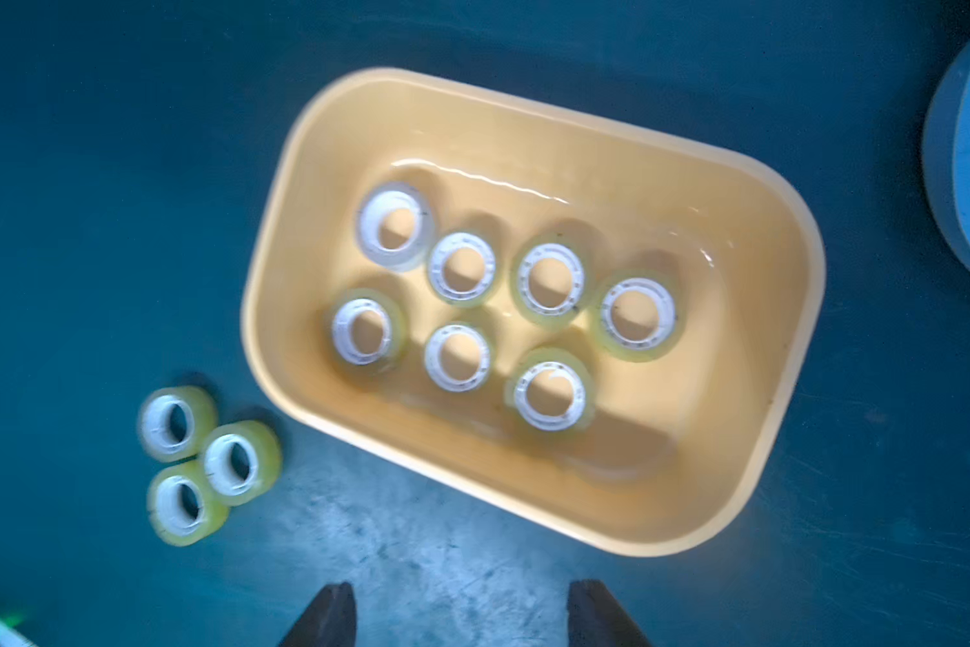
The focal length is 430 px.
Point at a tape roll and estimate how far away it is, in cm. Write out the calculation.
Pixel: (168, 445)
Endpoints: (138, 429), (217, 419)
Apparent size = √((217 - 138)² + (429 - 419)²) = 80 px
True size ≈ 5.1 cm
Distance from the camera = focal length · true size / apparent size = 430 · 5.1 / 80 = 27.4 cm
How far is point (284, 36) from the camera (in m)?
0.277
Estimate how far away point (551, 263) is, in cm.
23.5
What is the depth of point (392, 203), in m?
0.246
